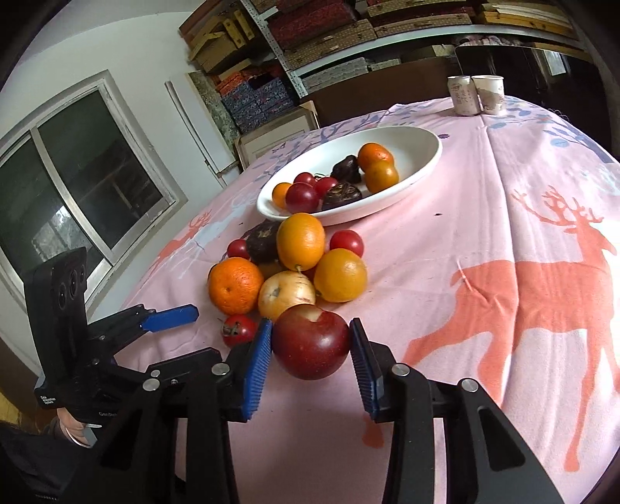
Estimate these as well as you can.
Q: depth from camera for the point at (188, 188)
A. 15.3cm
B. 31.4cm
C. 64.4cm
D. 132.3cm
A: D
Q: How much distance separates the camera from the point at (162, 117)?
A. 108.9cm
B. 173.0cm
A: A
Q: How far back from the lens is the point at (446, 151)?
A. 27.3cm
B. 46.7cm
A: A
Q: Depth to the point at (176, 168), please.
A. 622.3cm
B. 212.1cm
C. 363.3cm
D. 123.8cm
A: D
Q: Need depth of the point at (376, 140) from the camera.
A. 34.9cm
B. 60.3cm
A: A
Q: Between the point at (189, 104) and the point at (116, 327), which is further from where the shot was taken?
A. the point at (116, 327)
B. the point at (189, 104)
A: B
